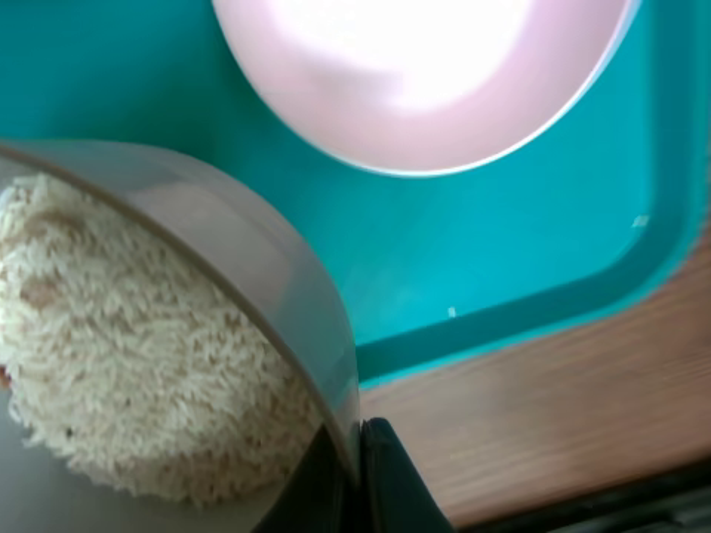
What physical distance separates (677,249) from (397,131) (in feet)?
0.46

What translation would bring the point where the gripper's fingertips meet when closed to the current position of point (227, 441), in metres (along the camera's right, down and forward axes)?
(-0.034, 0.013, 0.033)

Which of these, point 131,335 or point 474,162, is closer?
point 131,335

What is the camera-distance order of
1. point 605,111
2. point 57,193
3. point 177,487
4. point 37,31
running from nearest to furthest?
point 57,193 → point 177,487 → point 37,31 → point 605,111

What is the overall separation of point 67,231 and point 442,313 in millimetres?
163

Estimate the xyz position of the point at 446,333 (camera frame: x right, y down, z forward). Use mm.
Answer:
(43, 32, 228)

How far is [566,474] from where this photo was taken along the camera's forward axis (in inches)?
11.41

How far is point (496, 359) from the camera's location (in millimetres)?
249

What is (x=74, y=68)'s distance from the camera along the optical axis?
6.85 inches

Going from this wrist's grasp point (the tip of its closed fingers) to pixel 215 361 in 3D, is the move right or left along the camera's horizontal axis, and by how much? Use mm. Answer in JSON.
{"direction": "left", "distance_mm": 35}

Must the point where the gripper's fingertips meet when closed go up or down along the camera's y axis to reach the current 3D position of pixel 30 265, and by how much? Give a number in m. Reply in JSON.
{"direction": "up", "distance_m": 0.034}

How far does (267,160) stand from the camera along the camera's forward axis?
0.634 feet

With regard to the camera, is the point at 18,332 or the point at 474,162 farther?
the point at 474,162

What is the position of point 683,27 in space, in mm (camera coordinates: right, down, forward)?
(121, -89, 176)

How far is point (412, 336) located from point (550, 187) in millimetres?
92

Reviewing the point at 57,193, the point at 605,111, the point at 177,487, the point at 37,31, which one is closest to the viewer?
the point at 57,193

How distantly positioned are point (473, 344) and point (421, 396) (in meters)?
0.05

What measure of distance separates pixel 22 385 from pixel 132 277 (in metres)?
0.04

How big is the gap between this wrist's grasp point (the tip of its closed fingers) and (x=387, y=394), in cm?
16.2

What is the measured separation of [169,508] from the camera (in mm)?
132

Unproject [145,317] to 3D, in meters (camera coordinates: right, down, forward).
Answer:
(-0.052, 0.013, 0.119)

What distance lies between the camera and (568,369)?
25.6 cm

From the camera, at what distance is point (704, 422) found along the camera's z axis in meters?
0.28

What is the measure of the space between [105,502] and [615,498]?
0.962ft

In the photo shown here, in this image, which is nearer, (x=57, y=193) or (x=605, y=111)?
(x=57, y=193)

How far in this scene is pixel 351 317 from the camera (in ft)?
0.75

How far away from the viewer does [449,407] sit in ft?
0.85
